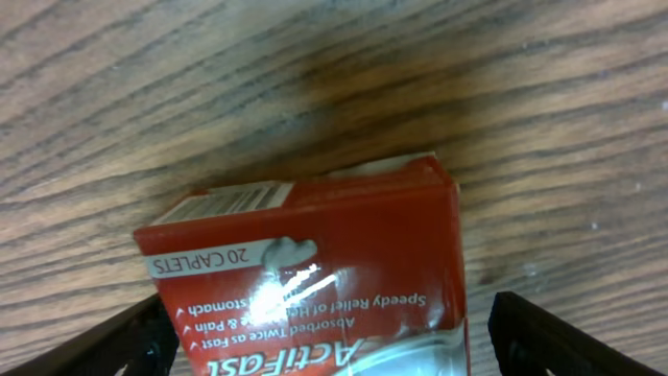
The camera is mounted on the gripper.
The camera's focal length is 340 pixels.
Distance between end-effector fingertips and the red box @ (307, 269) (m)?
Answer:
approximately 0.027 metres
